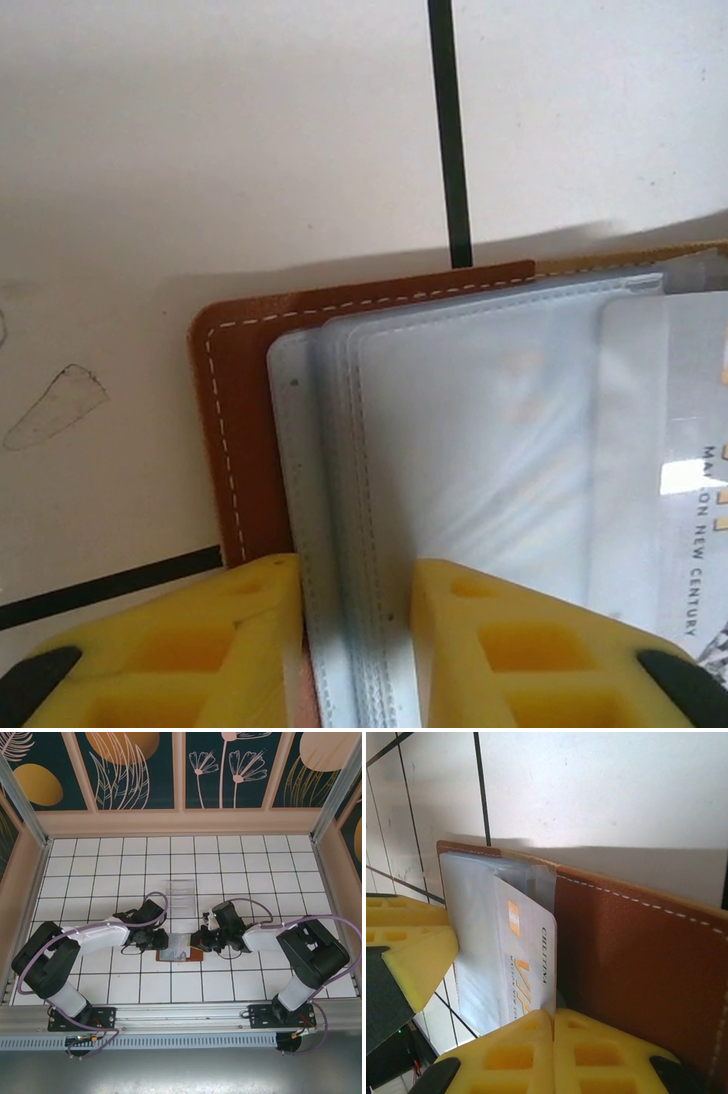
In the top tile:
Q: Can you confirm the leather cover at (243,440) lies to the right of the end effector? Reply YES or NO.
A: NO.
